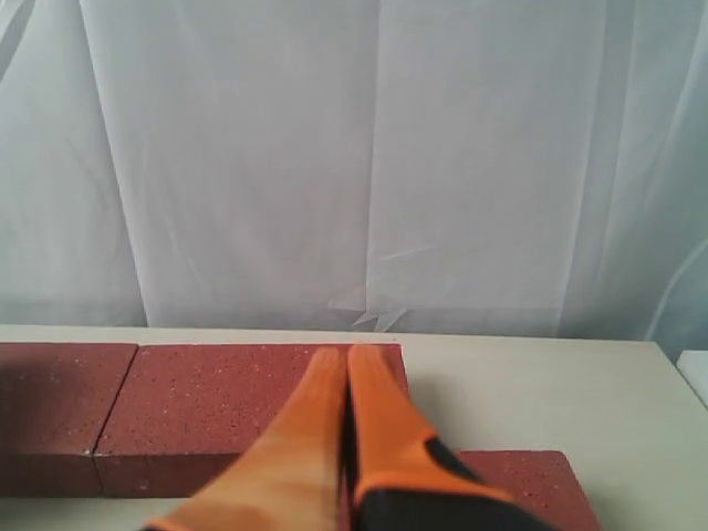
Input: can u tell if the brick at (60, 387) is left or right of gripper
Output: Easy: left.
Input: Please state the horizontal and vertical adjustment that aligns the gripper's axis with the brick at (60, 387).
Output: It's 9.1 inches to the left and 7.6 inches down.
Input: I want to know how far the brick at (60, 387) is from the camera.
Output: Looks like 17.5 inches.
